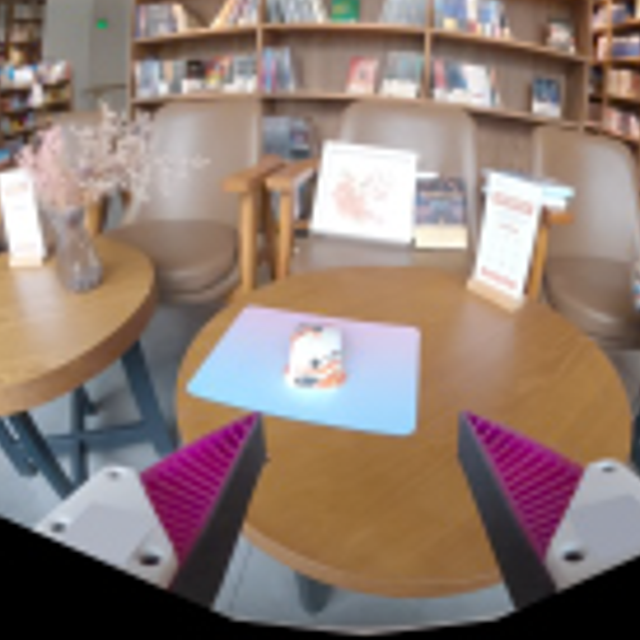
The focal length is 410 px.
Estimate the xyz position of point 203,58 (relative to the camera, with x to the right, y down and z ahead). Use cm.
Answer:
(-73.5, -149.1, 197.1)

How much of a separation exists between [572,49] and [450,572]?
2294mm

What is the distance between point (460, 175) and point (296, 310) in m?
0.814

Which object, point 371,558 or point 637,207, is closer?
point 371,558

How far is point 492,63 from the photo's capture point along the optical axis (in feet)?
5.708

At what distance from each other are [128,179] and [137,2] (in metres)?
2.057

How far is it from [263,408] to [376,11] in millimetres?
2192

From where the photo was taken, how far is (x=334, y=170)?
115.4 centimetres

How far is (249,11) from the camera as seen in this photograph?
1.645m

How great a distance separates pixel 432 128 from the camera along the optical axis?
1.137 m

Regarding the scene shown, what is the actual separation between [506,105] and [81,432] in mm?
2388

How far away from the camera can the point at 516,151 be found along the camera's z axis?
6.703 feet

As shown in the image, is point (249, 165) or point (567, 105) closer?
point (249, 165)

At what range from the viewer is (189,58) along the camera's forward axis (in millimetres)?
1980

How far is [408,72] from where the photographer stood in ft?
5.542

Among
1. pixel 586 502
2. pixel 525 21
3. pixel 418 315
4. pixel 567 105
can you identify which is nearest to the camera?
pixel 586 502

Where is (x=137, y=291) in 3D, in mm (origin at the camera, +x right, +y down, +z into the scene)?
(-311, -39, 648)

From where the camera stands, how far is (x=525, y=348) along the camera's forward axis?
53.8cm

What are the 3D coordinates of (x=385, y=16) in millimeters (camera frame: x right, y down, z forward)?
(283, -1457, 1561)

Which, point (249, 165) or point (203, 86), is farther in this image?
point (203, 86)

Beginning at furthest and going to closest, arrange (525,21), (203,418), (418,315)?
(525,21)
(418,315)
(203,418)

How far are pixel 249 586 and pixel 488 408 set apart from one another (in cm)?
63.6

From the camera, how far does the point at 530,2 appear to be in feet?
4.847
